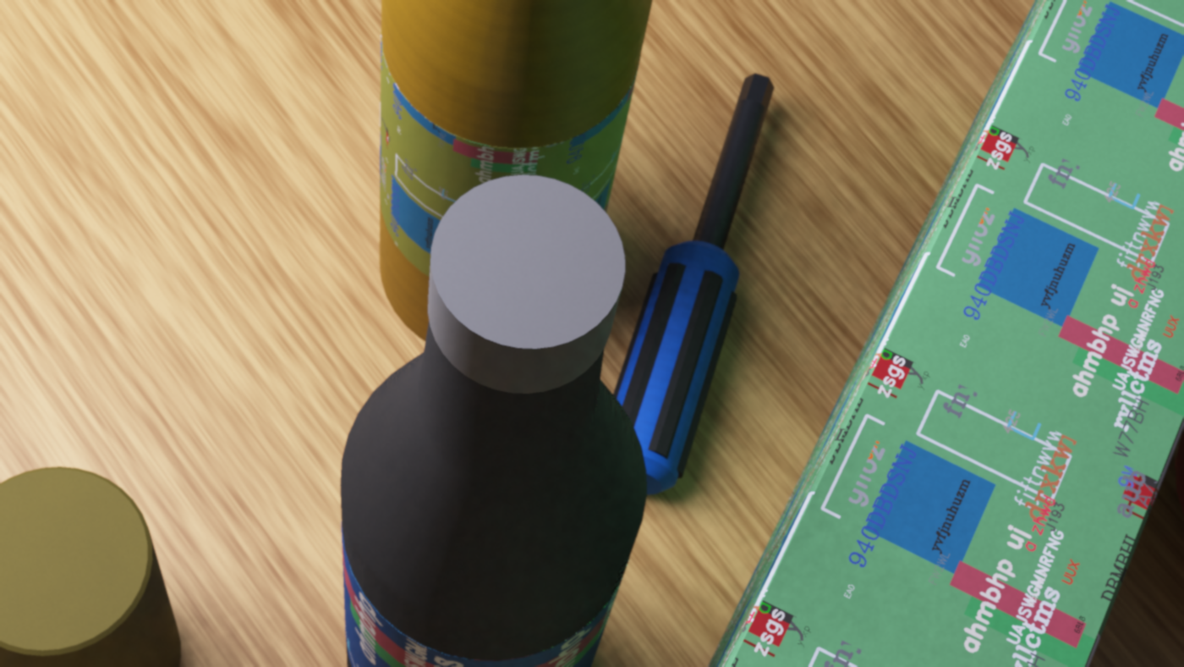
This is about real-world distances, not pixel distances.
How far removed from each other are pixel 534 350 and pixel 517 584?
0.267ft

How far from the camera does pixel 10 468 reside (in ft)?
1.739

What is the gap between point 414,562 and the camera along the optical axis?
0.375 meters

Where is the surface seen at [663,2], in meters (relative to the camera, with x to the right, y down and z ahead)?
(0.022, -0.100, 0.613)

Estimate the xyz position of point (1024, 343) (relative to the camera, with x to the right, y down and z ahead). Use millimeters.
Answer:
(77, 2, 359)

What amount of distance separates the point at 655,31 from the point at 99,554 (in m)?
0.251

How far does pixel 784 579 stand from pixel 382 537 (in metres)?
0.083

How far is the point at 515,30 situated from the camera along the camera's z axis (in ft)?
1.380

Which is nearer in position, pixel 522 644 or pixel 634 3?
pixel 522 644

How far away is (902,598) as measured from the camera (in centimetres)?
33.6

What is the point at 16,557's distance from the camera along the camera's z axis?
441 millimetres

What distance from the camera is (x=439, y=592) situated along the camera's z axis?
0.377 metres

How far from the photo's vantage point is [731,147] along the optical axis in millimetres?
575

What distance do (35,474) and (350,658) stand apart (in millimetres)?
84

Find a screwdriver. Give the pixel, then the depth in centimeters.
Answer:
[690, 310], 54.4 centimeters

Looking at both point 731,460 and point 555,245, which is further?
point 731,460

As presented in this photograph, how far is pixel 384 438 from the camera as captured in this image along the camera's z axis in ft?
1.217

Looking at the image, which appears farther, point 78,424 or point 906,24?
point 906,24
